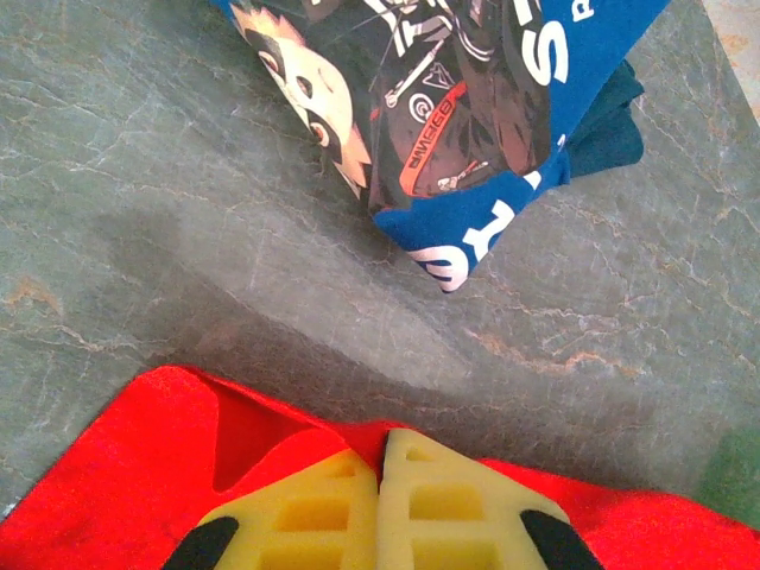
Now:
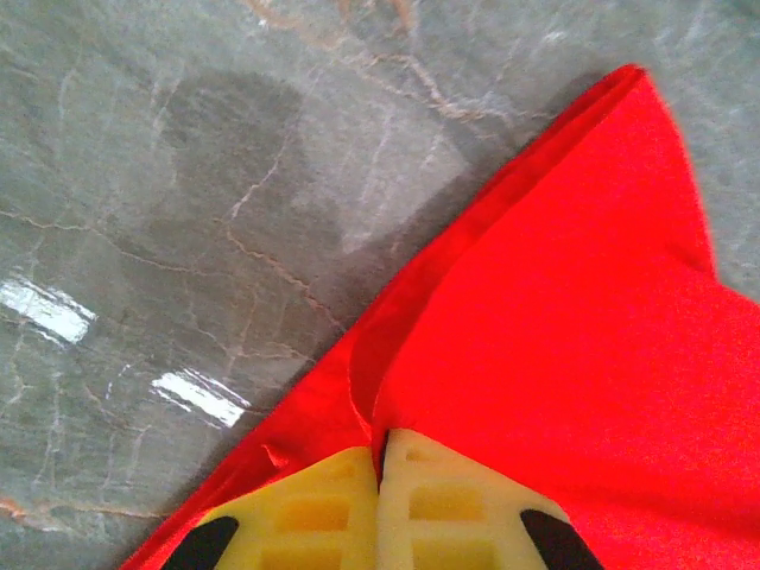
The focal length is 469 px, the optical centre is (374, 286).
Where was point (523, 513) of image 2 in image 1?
on the gripper
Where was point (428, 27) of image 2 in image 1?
[70, 309]
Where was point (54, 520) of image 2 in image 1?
out of view
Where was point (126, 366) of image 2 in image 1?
out of view
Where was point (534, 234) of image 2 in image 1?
[163, 407]
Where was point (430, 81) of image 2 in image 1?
[76, 335]
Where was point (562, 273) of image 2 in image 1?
[190, 427]
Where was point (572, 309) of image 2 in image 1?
[203, 447]
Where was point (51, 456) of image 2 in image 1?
out of view
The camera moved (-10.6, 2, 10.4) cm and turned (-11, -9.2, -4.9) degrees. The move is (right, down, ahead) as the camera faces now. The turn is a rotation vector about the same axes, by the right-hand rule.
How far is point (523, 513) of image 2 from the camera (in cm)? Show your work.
Match in image 1: it moves with the camera, so can't triangulate
Estimated depth: about 6.2 cm
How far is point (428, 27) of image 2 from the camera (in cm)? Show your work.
Match in image 1: (70, 309)
Lens distortion: small
With the camera's turn undone = (70, 309) rotated by (11, 9.2, 4.9) degrees = (167, 199)
Shift in x = 167 - 428 = -261 px
Pixels from centre = 167 - 374 = -207 px
Depth = (focal length * move right - pixels from centre * move ahead) / shift = (469 * (-10.6) - (-207) * 10.4) / (-261) = (-4971.4 - (-2152.8)) / (-261) = -2818.6 / (-261) = 10.8 cm
